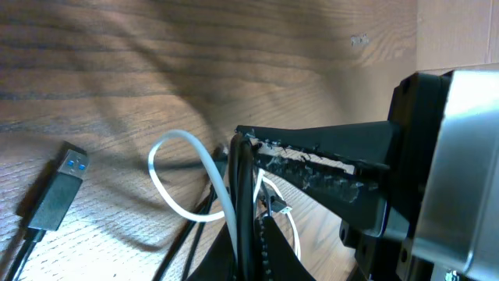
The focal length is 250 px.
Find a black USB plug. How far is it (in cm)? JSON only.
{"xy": [54, 201], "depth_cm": 12.6}
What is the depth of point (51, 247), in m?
0.131
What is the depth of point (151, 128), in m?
0.167
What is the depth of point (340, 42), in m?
0.376
